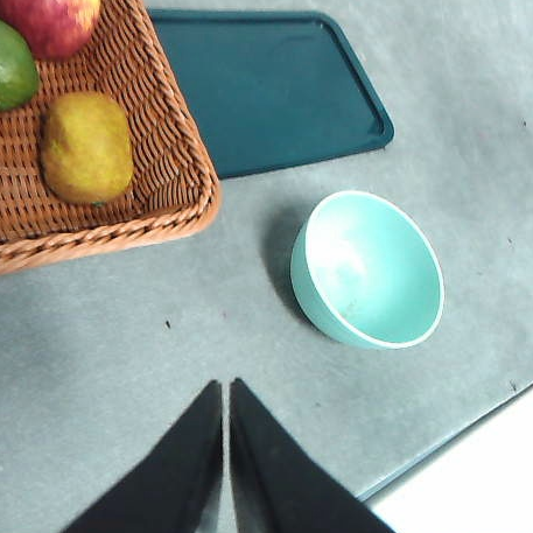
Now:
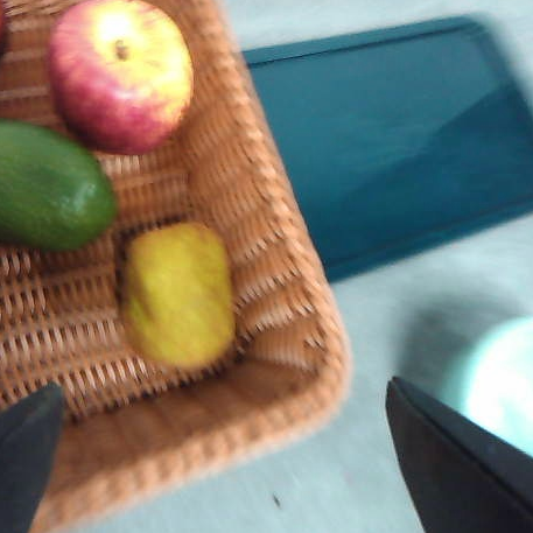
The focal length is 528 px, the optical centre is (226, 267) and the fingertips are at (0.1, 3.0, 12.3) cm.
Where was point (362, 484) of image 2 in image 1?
[235, 318]
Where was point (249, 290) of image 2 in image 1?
[144, 161]
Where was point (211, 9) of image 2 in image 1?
out of view
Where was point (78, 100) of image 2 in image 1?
out of view
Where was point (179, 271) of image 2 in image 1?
[91, 118]
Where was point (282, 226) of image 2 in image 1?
[169, 102]
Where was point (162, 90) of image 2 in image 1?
out of view
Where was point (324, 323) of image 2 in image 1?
[201, 166]
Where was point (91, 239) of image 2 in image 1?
[18, 110]
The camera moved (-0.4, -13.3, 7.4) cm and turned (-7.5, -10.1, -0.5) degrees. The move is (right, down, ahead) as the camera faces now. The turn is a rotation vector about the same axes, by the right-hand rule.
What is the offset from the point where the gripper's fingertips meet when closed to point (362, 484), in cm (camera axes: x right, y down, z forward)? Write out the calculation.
Same point in image 1: (235, 318)
Lens distortion: small
With the camera's turn undone = (235, 318) rotated by (7.5, 10.1, 0.5) degrees = (329, 249)
Parallax in y = 249 - 484 = -235 px
Pixels from centre = 249 - 267 = -18 px
Depth = (focal length · move down - pixels from centre · move ahead) / parallax = (528 · (-13.3) - (-18) · 7.4) / (-235) = (-7022.4 - (-133.2)) / (-235) = -6889.2 / (-235) = 29.3 cm
Right of the camera ≈ 7.4 cm
Down from the camera ≈ 12.0 cm
From the fingertips = (right, down, depth) - fingertips = (7.4, 12.0, 29.3) - (0.1, 3.0, 12.3) = (7.3, 9.0, 17.0) cm
Between the fingers? no
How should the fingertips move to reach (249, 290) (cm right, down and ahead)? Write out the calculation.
Same point in image 1: (144, 161)
Lens distortion: small
With the camera's turn undone = (144, 161) rotated by (7.5, 10.1, 0.5) degrees = (238, 88)
Parallax in y = 88 - 290 = -202 px
Pixels from centre = 88 - 267 = -179 px
Depth = (focal length · move down - pixels from centre · move ahead) / parallax = (528 · (-13.3) - (-179) · 7.4) / (-202) = (-7022.4 - (-1324.6)) / (-202) = -5697.8 / (-202) = 28.2 cm
Right of the camera = (x - centre x) · depth / focal length = (249 - 226) · 28.2 / 528 = 1.2 cm
Down from the camera = (y - centre y) · depth / focal length = (290 - 267) · 28.2 / 528 = 1.2 cm
From the fingertips = (right, down, depth) - fingertips = (1.2, 1.2, 28.2) - (0.1, 3.0, 12.3) = (1.1, -1.8, 15.9) cm
Between the fingers? no
